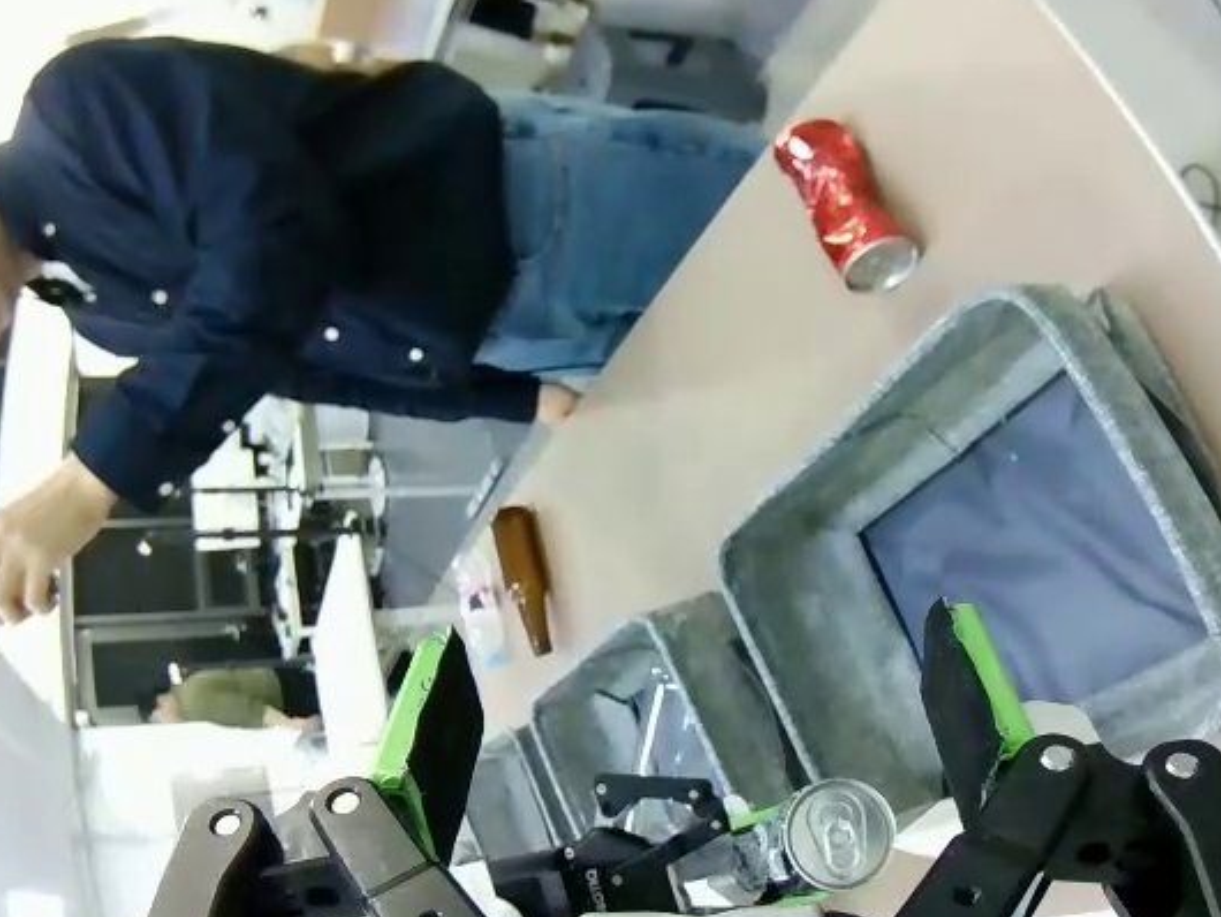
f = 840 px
Question: Quick check: width of the red can?
Answer: Around 2.0 in across.

Question: How far away from the viewer does the red can sit?
Answer: Roughly 20.3 in from the viewpoint.

Question: What is the direct line distance between the red can at [848, 203] and the CAN basket at [968, 369]?
Answer: approx 6.0 in

